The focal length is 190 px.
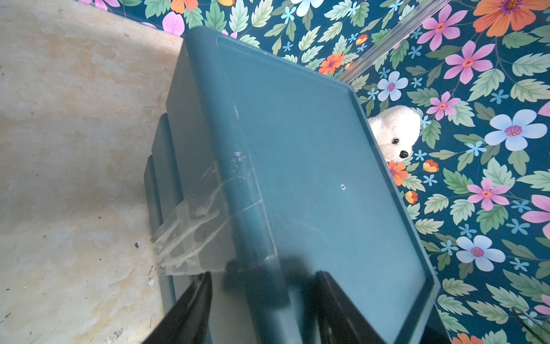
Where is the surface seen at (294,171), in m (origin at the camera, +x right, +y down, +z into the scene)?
(0.018, -0.001, 0.119)

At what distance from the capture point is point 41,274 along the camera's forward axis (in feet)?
0.610

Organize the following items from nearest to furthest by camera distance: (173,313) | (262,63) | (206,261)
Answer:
(173,313) < (206,261) < (262,63)

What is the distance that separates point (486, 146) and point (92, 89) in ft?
2.758

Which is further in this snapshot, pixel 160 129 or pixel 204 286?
pixel 160 129

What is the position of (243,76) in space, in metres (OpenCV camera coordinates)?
(-0.015, -0.057, 0.121)

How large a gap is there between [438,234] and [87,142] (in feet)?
2.787

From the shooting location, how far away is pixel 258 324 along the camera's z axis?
0.236ft

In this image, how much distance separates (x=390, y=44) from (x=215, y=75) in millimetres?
749

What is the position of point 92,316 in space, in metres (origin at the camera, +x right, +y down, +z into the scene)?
(-0.178, 0.138, 0.196)

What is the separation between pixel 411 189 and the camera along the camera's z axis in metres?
0.621

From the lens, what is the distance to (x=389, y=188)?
0.617 ft

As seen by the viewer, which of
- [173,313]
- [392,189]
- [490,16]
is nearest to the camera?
[173,313]

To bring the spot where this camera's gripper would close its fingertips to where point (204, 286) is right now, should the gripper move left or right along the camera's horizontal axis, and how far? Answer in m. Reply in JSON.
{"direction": "left", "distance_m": 0.027}

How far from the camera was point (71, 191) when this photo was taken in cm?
21.9

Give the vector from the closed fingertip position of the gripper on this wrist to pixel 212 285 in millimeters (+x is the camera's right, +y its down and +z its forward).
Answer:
(-28, 4, 5)

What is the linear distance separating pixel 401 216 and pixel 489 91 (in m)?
0.568

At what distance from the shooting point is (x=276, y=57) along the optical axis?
14.6 cm

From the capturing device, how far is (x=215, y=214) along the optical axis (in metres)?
0.095

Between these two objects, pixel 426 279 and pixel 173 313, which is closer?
pixel 173 313

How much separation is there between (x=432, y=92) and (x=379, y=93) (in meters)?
0.149

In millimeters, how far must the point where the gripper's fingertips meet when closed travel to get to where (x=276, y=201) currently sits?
38

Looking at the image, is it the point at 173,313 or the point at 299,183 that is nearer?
the point at 173,313

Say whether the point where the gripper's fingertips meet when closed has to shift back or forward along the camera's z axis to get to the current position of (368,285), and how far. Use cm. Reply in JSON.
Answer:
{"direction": "forward", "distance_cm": 2.7}

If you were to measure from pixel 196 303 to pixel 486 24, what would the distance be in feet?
2.604

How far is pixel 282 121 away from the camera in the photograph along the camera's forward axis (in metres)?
0.128

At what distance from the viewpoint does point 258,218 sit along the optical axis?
85 mm
